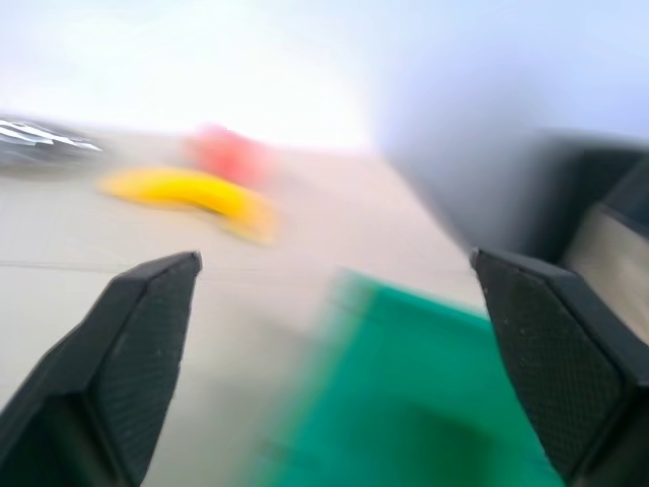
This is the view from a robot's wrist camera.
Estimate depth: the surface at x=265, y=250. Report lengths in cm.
Estimated at 40.1 cm.

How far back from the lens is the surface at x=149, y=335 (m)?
I'd say 0.072 m.

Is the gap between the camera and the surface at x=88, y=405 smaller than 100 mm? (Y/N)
Y

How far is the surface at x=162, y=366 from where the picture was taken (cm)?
Depth: 7.6 cm.

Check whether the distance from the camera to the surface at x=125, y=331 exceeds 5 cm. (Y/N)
Y

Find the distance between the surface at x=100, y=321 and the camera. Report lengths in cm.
Estimated at 6.6 cm.

